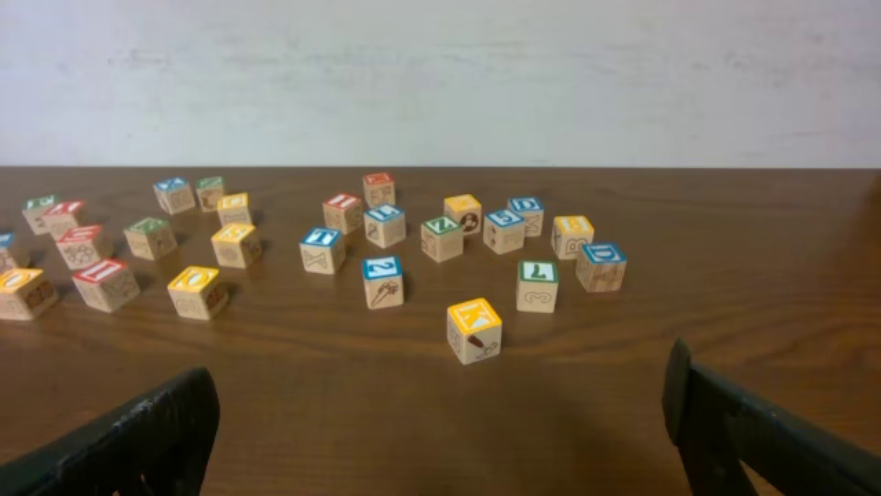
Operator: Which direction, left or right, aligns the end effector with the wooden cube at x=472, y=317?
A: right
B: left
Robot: A
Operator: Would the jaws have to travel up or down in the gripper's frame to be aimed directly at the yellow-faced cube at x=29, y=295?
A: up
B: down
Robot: B
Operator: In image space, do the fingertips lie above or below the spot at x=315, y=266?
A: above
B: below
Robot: B
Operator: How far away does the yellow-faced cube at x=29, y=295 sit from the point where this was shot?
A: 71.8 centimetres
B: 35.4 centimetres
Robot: B
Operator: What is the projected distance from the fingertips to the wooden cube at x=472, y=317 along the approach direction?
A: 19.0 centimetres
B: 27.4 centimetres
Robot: A
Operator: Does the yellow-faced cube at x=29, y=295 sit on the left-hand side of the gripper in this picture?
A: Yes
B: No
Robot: A
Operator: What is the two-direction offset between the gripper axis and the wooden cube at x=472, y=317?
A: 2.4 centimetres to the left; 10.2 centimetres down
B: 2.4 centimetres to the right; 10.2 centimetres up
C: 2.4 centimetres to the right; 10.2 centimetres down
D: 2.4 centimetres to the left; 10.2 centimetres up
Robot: C
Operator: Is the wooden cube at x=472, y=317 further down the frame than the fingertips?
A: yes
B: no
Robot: B
